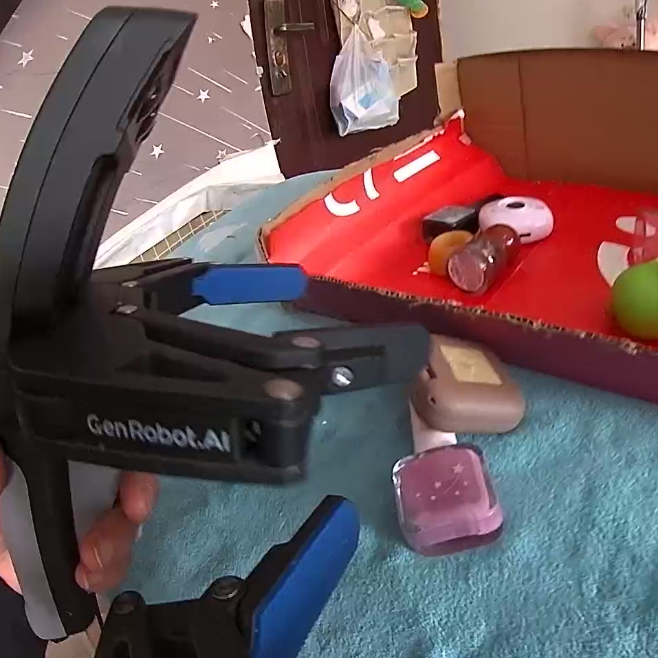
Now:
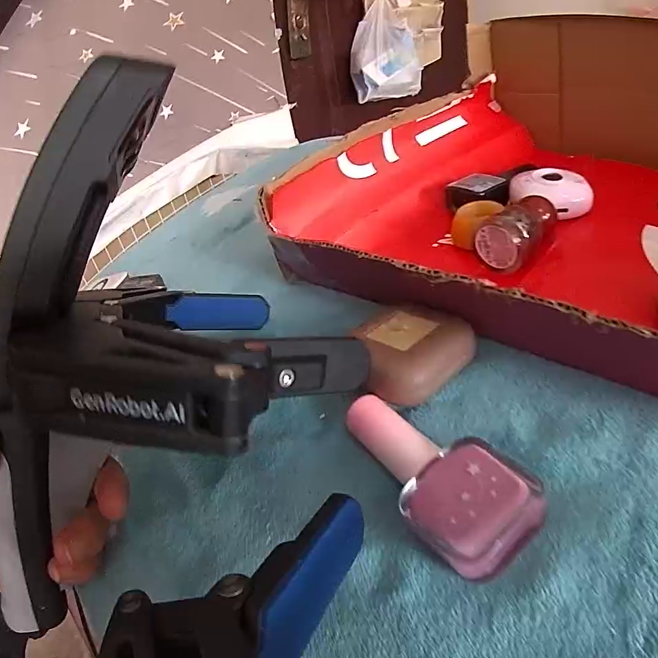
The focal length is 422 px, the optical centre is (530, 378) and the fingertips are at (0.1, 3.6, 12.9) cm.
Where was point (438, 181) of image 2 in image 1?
[415, 215]
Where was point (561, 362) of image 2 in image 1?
[522, 366]
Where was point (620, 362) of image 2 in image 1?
[573, 363]
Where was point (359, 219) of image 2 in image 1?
[347, 253]
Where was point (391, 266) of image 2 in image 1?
[376, 294]
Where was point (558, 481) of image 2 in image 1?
[521, 463]
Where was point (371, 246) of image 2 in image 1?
[358, 277]
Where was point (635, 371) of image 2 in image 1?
[586, 370]
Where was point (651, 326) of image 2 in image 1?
[601, 331]
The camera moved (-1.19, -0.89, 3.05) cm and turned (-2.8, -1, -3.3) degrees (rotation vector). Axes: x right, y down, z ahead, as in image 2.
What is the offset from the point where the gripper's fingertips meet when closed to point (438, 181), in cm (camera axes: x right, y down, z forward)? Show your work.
Same point in image 1: (415, 215)
Lens distortion: too large to triangulate
Estimated depth ~ 27.6 cm
Right of the camera ~ -6.6 cm
Down from the camera ~ -14.2 cm
From the fingertips = (right, down, depth) - fingertips = (-6.6, -14.2, 27.6) - (0.1, 3.6, 12.9) = (-6.7, -17.8, 14.7) cm
Between the fingers? no
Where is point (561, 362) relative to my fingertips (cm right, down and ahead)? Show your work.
Same point in image 1: (522, 366)
Lens distortion: small
Without the rotation = (522, 366) rotated by (2.8, 1, 3.3) degrees = (531, 345)
Shift in x = 531 - 561 = -30 px
Pixels from centre = 531 - 530 = 1 px
Depth = (focal length * move right - pixels from centre * move ahead) / shift = (422 * (-1.19) - 1 * 3.05) / (-30) = (-502.18 - 3.05) / (-30) = -505.23 / (-30) = 16.8 cm
Right of the camera = (x - centre x) * depth / focal length = (561 - 530) * 16.8 / 422 = 1.2 cm
Down from the camera = (y - centre y) * depth / focal length = (362 - 378) * 16.8 / 422 = -0.6 cm
From the fingertips = (right, down, depth) - fingertips = (1.2, -0.6, 16.8) - (0.1, 3.6, 12.9) = (1.1, -4.2, 3.9) cm
Between the fingers? no
